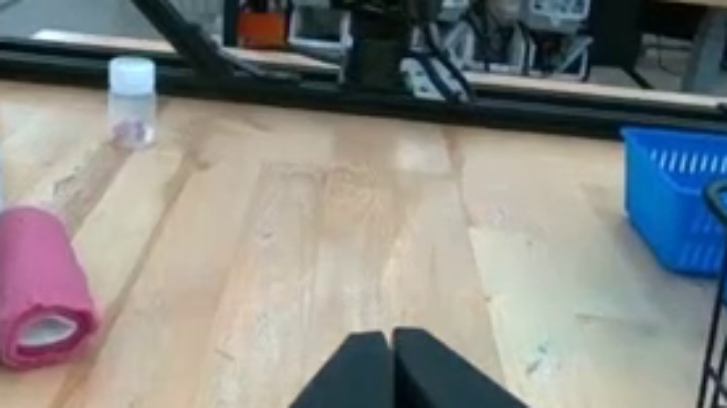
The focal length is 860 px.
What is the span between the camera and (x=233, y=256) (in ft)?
1.586

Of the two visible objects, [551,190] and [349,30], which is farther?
[349,30]

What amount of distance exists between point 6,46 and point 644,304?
1.952 feet

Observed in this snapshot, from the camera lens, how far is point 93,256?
463 mm

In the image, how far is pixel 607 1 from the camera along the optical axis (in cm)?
234.2

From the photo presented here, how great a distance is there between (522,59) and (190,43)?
1795 mm

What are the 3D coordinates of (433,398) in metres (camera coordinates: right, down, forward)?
(0.007, 0.019, 0.083)

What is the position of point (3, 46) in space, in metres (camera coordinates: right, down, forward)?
(-0.333, -0.147, 0.760)

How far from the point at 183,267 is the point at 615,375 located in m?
0.231

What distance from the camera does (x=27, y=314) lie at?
350mm

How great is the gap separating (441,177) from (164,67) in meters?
0.285

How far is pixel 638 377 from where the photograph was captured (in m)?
0.417

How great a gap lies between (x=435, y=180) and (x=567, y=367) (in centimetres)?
23.3

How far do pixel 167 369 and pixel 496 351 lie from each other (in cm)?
16.1

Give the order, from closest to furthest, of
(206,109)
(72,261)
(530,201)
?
(72,261)
(530,201)
(206,109)

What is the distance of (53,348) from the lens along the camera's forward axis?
1.193 feet

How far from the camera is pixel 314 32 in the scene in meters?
2.450

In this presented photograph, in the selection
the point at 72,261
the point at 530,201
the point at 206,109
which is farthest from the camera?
the point at 206,109

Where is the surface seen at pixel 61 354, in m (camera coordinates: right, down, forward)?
(-0.135, 0.067, 0.368)

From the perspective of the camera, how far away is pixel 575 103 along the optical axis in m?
0.791

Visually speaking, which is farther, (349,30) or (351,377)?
(349,30)

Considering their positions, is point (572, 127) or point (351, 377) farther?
point (572, 127)

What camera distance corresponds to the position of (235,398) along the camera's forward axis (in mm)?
363
